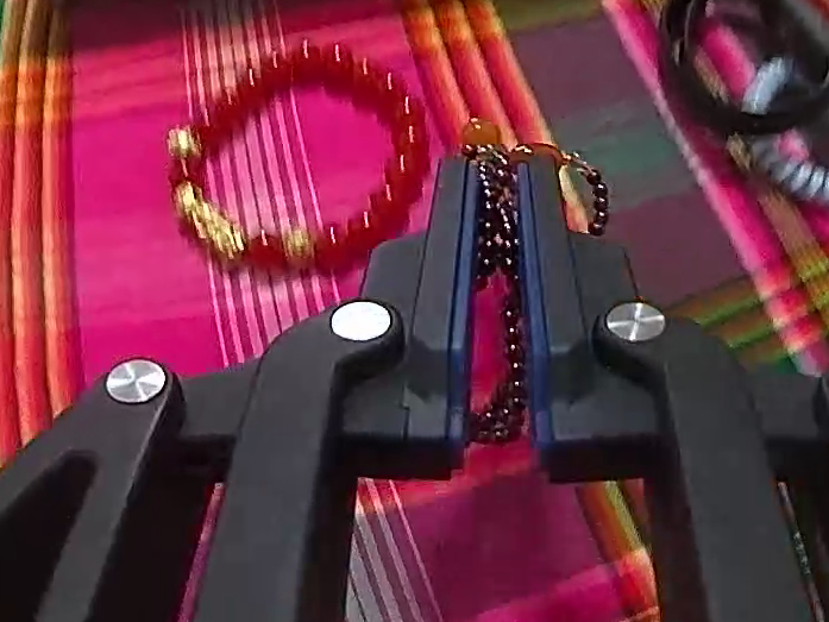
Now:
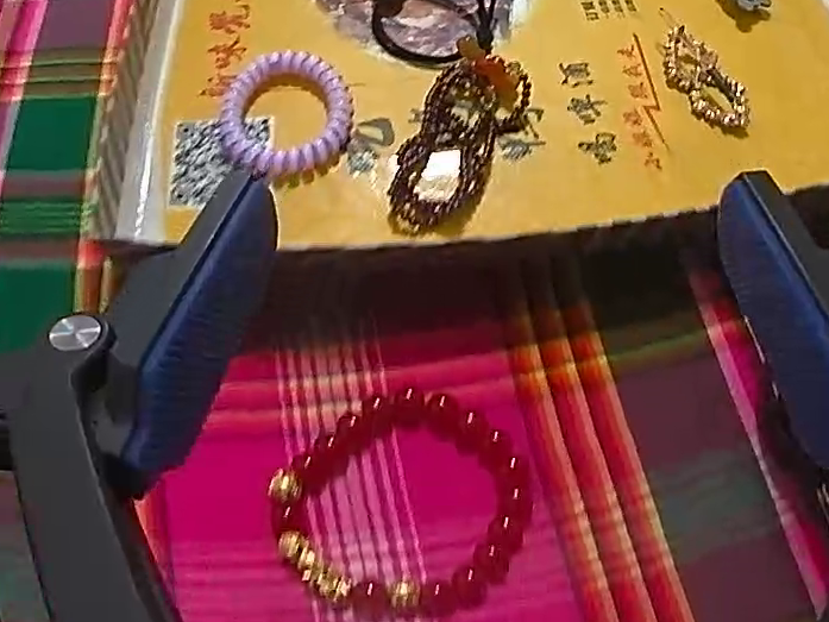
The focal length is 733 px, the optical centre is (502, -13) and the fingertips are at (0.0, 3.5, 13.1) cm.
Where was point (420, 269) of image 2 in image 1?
out of view
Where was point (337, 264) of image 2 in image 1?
out of view
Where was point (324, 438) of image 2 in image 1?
[224, 98]
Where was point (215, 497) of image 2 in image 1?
[120, 173]
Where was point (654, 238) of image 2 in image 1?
out of view
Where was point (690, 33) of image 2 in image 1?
out of view
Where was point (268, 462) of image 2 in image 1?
[170, 125]
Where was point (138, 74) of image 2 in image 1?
out of view
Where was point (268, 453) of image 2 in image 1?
[171, 121]
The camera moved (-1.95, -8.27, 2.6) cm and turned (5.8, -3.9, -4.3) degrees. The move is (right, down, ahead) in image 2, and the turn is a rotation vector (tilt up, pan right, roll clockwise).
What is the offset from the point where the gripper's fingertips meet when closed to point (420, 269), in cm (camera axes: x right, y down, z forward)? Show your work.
Same point in image 1: out of view, so can't triangulate
Estimated depth ≈ 21.3 cm
Right of the camera ≈ -2.5 cm
Down from the camera ≈ 8.7 cm
From the fingertips = (right, down, depth) - fingertips = (-2.5, 8.7, 21.3) - (0.0, 3.5, 13.1) = (-2.5, 5.2, 8.2) cm
Between the fingers? no
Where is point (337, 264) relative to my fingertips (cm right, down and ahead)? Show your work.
Same point in image 1: out of view, so can't triangulate
Estimated depth ≈ 20.3 cm
Right of the camera ≈ -4.9 cm
Down from the camera ≈ 8.2 cm
From the fingertips = (right, down, depth) - fingertips = (-4.9, 8.2, 20.3) - (0.0, 3.5, 13.1) = (-4.9, 4.7, 7.2) cm
Between the fingers? no
